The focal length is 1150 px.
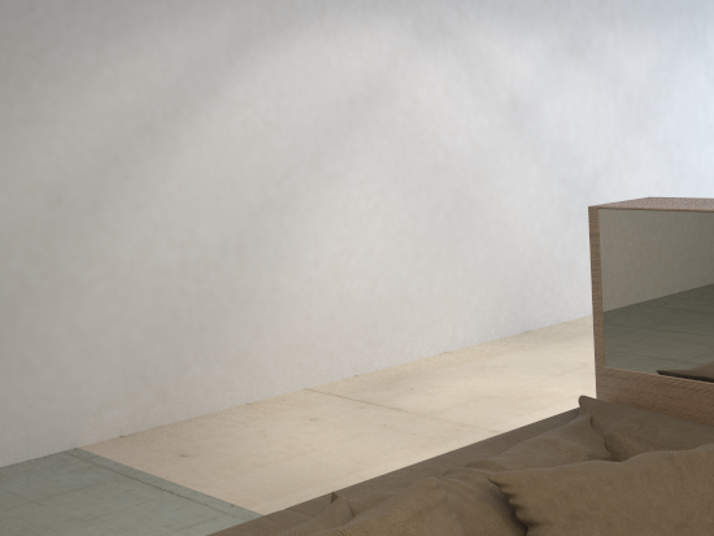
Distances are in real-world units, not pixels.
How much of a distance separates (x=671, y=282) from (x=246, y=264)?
2.95 metres

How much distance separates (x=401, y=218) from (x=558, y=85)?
1.43 m

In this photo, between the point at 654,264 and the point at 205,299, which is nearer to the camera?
the point at 654,264

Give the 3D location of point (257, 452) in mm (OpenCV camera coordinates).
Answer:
(-364, 669, 4277)

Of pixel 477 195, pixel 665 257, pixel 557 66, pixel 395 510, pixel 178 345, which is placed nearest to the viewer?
pixel 395 510

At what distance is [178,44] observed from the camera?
4.62m

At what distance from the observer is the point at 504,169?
239 inches

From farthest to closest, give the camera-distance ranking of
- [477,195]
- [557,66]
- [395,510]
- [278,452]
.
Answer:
[557,66] → [477,195] → [278,452] → [395,510]

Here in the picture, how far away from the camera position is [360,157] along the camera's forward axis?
536 centimetres

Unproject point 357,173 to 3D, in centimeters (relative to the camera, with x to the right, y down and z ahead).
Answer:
(0, -44, 535)

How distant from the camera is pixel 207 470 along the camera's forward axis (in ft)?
13.4

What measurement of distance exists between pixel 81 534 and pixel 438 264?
269cm

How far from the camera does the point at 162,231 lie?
4.64 metres

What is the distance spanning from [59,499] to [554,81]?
3701mm

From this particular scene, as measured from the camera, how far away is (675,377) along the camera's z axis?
2222 millimetres

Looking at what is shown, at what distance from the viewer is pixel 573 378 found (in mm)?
5179

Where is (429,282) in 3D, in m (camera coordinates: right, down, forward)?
(0.36, 0.07, 5.73)

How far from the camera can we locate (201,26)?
4.69 meters

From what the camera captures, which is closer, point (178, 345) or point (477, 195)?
point (178, 345)

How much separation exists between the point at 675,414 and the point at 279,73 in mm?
3131

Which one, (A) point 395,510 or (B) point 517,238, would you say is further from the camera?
(B) point 517,238

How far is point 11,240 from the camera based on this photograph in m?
4.19

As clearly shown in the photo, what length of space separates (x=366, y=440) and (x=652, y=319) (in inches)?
88.7
